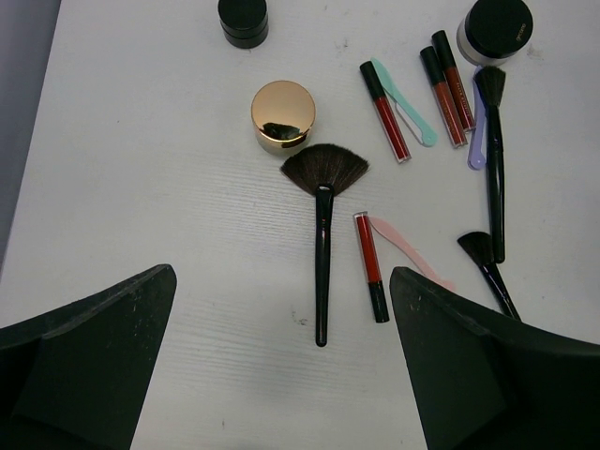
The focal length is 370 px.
| remaining stroke from the gripper tips to the long black brush at <494, 169> (centimetres) | 18.4 |
| the black-lidded jar at <496, 28> depth along approach from the fingertips (centimetres) | 28.2 |
| the tan-gold round compact ahead of fingertips along the approach axis (centimetres) | 19.0 |
| the purple stick at <477, 141> along-axis offset from the jaw tips (centimetres) | 21.1 |
| closer to TCP (the black fan brush at <321, 244>/the pink stick at <408, 247>) | black fan brush |
